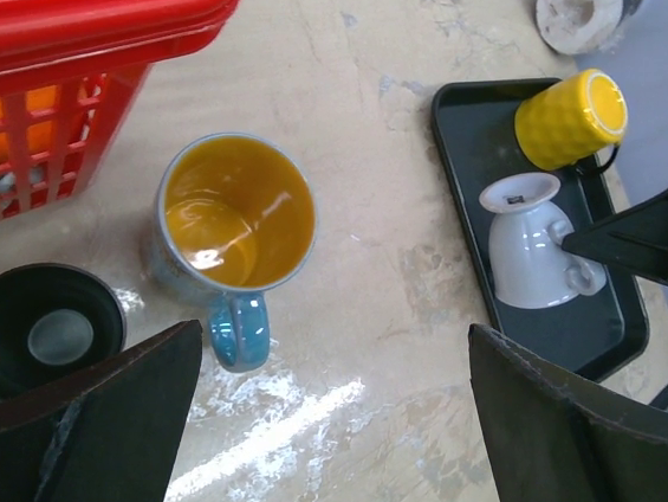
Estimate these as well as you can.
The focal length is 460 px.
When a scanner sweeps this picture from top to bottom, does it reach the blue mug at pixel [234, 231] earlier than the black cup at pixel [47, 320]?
yes

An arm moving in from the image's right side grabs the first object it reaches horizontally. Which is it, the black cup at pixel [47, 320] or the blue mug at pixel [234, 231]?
the blue mug

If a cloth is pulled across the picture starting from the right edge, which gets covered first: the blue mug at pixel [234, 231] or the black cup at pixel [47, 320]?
the blue mug

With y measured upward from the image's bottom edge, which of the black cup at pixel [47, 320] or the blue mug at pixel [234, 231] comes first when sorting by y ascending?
the black cup

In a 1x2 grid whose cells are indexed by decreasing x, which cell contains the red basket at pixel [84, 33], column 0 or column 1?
column 1

